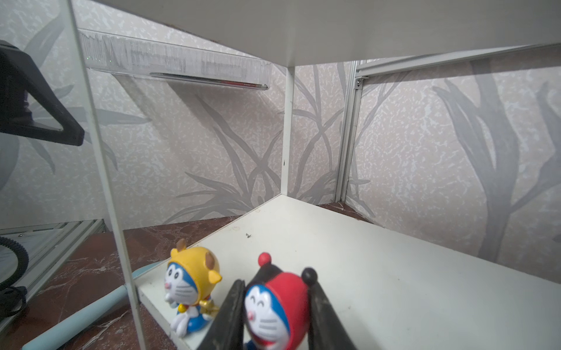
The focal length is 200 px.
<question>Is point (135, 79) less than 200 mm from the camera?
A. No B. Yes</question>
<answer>A</answer>
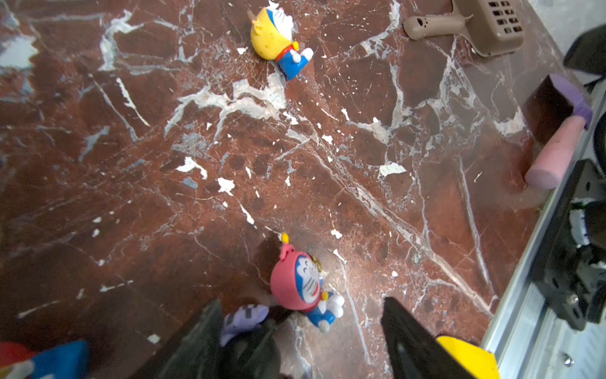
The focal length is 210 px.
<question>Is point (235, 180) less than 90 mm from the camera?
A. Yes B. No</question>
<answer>B</answer>
